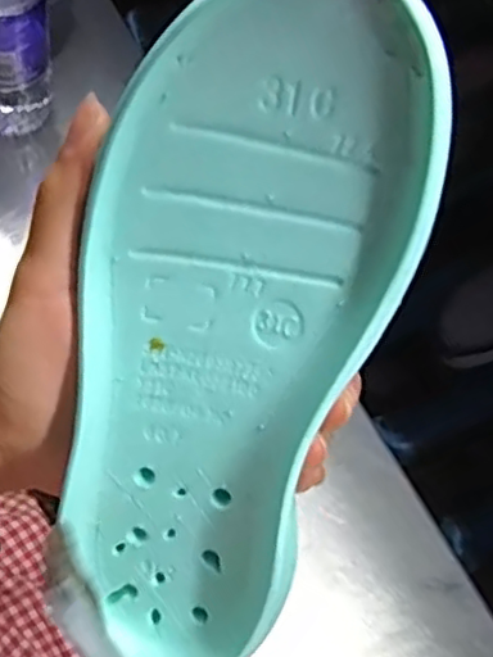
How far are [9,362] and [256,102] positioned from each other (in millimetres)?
100

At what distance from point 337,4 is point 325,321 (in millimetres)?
78

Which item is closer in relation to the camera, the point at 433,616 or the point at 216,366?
the point at 216,366

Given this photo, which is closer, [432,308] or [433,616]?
[433,616]

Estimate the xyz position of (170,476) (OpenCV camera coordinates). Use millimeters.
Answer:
(-24, 47, 238)

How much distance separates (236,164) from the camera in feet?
0.680

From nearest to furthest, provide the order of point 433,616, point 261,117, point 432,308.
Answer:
1. point 261,117
2. point 433,616
3. point 432,308

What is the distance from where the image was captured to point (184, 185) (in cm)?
21.0

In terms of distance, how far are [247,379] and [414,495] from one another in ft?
1.382

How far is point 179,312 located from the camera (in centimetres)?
22.5

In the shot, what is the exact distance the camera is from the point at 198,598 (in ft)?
0.810

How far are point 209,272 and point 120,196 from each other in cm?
3.2

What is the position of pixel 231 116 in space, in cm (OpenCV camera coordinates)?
(-0.5, -5.2, 20.1)

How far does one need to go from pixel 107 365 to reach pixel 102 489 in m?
0.043

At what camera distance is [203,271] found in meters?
0.220

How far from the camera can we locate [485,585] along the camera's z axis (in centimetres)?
71.0

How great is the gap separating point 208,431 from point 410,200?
0.281 feet

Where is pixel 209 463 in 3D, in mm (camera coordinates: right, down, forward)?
(-12, 42, 234)

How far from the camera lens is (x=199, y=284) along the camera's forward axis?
221 mm

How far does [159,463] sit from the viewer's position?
23.8 centimetres

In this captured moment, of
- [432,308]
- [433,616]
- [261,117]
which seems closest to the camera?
[261,117]

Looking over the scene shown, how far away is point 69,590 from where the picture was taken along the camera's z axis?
21.9cm

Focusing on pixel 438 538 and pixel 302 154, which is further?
pixel 438 538
